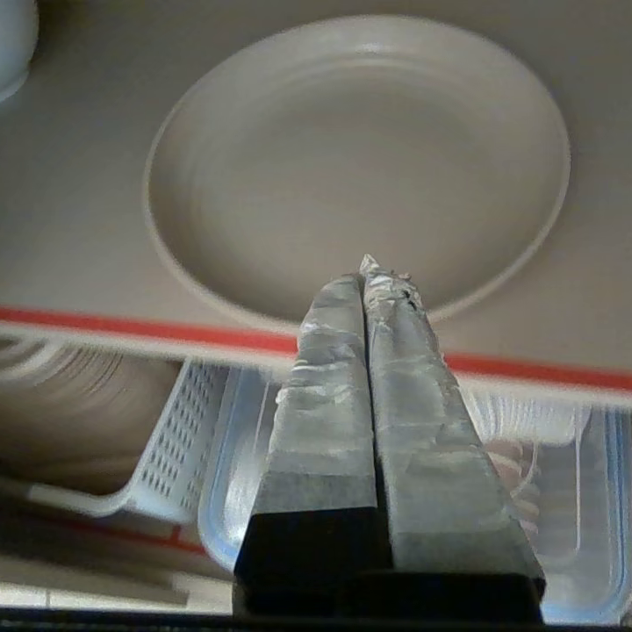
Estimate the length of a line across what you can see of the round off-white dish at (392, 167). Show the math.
Real size ≈ 20.3 cm
Edge pixels: (145, 186), (569, 155)
Size in pixels = √((569 − 145)² + (186 − 155)²) = 425 px
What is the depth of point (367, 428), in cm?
8.7
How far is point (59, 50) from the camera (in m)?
0.393
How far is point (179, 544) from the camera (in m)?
0.631
